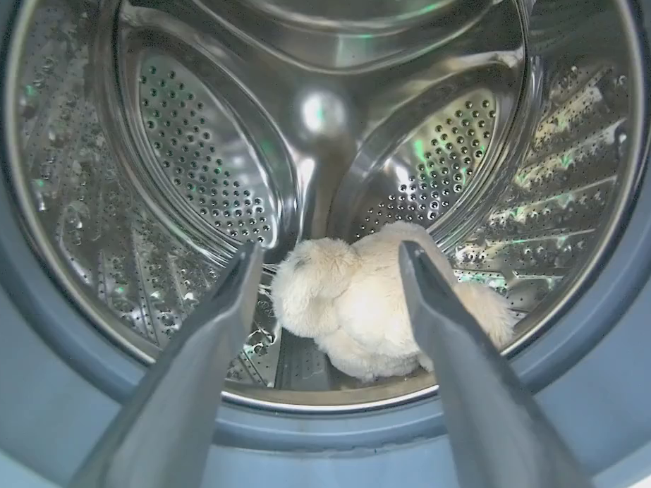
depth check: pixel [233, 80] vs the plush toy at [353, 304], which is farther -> pixel [233, 80]
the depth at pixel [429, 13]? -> 36.7 cm
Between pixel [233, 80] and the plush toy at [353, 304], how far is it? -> 29.6 cm
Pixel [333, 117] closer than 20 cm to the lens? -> no
